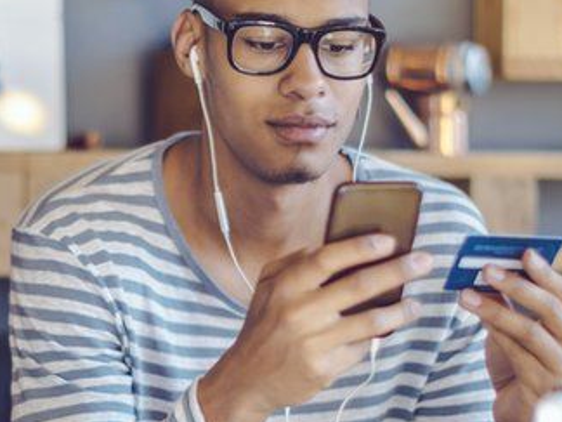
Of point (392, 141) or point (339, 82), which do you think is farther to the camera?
point (392, 141)

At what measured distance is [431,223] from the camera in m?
2.09

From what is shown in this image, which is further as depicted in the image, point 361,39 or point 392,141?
point 392,141

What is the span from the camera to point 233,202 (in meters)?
2.01

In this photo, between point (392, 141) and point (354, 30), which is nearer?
point (354, 30)

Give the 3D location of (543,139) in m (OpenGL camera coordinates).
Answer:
(0.47, 0.13, -3.38)

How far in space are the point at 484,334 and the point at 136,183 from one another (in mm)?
417

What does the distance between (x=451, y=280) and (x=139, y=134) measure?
1.57 meters

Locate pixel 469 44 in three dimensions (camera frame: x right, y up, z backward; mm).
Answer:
(305, 270, -3077)

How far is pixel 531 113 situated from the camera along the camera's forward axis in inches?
133

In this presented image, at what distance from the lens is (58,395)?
72.9 inches

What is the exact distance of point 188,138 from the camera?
6.92 ft

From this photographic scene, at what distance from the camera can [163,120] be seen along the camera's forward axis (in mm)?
3016

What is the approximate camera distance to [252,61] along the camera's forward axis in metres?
1.89

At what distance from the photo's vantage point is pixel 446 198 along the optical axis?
213cm

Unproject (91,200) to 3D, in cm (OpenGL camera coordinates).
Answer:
(-20, 1, -199)

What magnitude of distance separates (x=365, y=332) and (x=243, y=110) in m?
0.42

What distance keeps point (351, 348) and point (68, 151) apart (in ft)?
4.76

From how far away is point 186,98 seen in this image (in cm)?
293

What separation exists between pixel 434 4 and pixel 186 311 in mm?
1450

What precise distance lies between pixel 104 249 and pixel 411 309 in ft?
1.55
